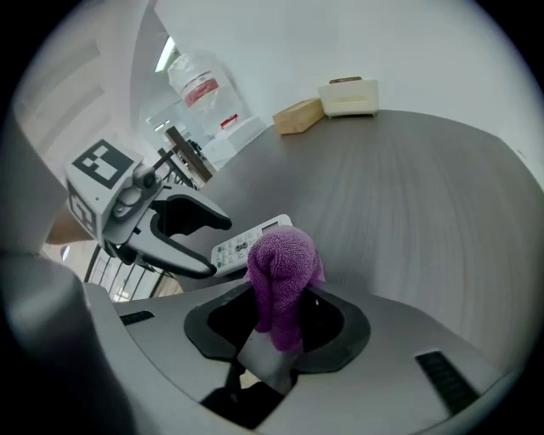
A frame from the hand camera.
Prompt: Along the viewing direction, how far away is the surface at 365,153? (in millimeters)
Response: roughly 215 mm

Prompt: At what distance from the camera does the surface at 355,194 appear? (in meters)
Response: roughly 0.170 m

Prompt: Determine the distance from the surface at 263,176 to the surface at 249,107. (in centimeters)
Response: roughly 60.7 cm

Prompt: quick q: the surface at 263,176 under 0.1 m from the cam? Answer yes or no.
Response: no

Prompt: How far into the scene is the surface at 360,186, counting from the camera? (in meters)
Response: roughly 0.174 m

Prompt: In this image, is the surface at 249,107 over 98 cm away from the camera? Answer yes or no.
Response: no

